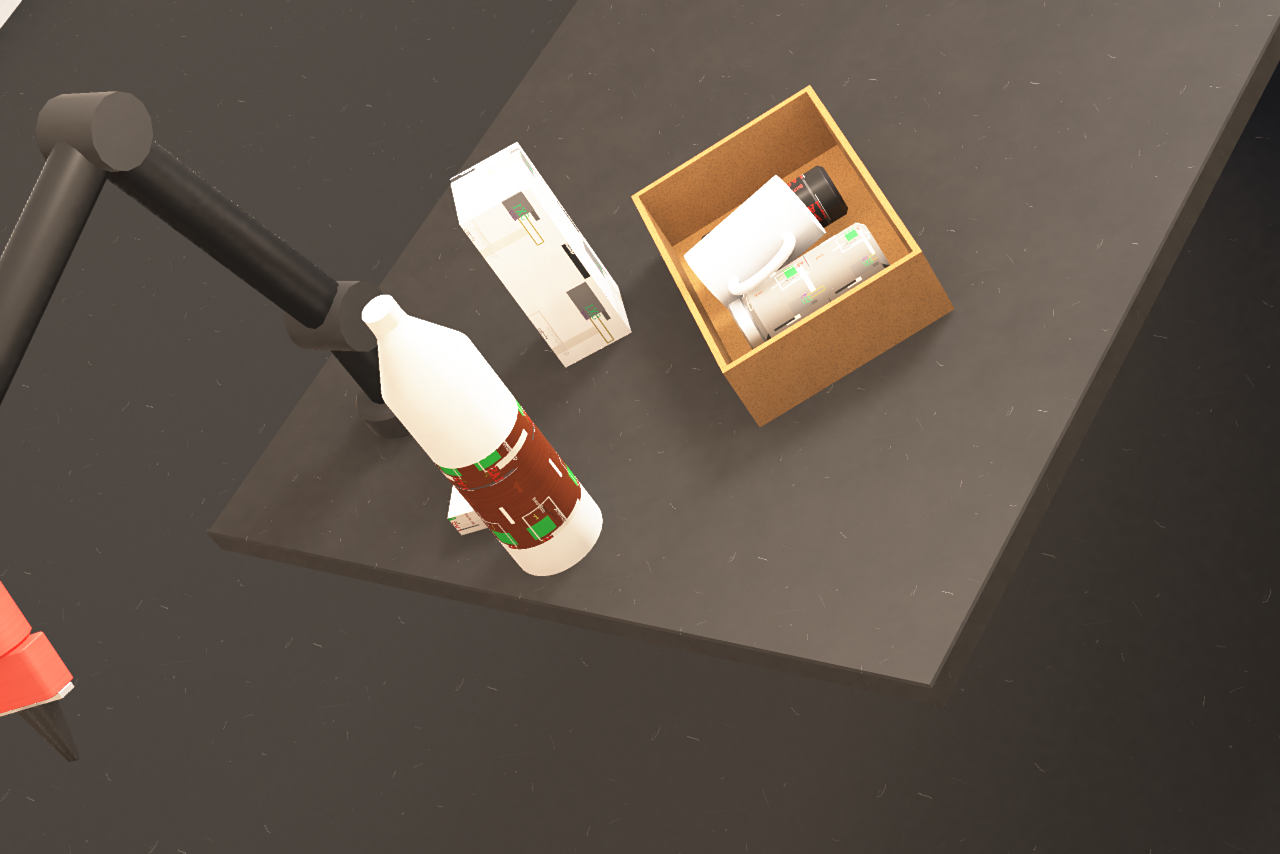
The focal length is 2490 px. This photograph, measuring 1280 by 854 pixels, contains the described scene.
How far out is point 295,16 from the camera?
15.698 ft

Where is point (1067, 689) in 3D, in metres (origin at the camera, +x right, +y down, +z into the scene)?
(0.492, 0.302, 2.869)

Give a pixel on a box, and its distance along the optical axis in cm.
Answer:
(539, 255), 229.4 cm

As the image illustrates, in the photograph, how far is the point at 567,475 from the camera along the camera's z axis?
2.18 meters

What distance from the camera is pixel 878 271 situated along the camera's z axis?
217.9cm

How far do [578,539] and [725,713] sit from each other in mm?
956

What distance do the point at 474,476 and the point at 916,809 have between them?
962mm

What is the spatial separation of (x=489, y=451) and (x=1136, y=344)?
132.1cm

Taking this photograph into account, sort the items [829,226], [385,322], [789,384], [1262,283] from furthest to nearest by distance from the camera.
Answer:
[1262,283] > [829,226] > [789,384] > [385,322]

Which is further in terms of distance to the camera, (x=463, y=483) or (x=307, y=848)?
(x=307, y=848)

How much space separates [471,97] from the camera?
429.9 centimetres

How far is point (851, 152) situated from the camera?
226.7 cm

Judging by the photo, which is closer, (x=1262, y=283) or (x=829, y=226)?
(x=829, y=226)

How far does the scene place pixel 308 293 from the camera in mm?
2312

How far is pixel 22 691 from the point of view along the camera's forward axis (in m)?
2.11

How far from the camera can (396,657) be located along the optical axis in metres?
3.45

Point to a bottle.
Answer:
(482,440)

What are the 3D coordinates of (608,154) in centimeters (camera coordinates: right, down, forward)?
(-3.3, -28.2, 258.0)

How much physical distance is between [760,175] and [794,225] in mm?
195
